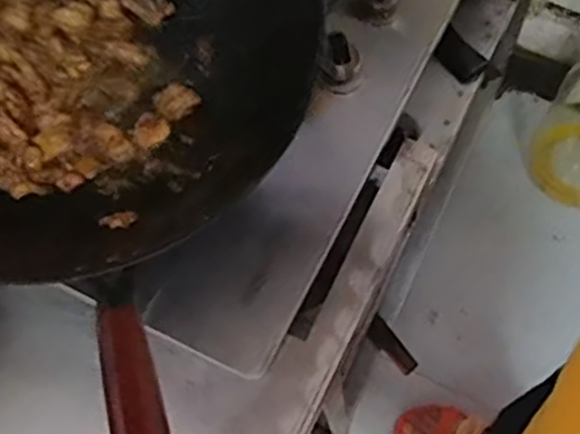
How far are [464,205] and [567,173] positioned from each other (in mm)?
226

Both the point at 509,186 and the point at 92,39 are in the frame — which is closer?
the point at 92,39

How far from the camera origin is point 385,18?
797 mm

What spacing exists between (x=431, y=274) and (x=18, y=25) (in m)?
0.951

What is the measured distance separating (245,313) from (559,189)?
97.6cm

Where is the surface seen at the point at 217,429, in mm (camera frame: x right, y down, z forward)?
(-62, 184, 673)

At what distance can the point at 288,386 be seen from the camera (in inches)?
26.91

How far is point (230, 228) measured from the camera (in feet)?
2.501

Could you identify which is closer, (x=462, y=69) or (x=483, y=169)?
(x=462, y=69)

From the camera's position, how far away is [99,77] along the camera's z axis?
0.716 metres

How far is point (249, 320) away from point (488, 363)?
829mm

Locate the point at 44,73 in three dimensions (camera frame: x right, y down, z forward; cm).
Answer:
(-21.4, -12.6, 68.2)

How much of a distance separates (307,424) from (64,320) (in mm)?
238

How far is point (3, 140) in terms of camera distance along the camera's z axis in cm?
65.3

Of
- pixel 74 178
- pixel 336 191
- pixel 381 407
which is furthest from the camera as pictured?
pixel 381 407

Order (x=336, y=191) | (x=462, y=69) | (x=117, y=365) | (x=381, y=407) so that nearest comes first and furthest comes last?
(x=117, y=365) < (x=336, y=191) < (x=462, y=69) < (x=381, y=407)

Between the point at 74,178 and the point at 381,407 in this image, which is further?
the point at 381,407

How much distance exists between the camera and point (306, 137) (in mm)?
810

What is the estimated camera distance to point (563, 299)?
1.436 meters

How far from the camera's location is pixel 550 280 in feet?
4.756

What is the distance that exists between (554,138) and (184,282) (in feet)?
3.369

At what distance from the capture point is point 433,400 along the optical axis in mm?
1379

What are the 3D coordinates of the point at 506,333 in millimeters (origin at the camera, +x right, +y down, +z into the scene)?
(413, 222, 1426)
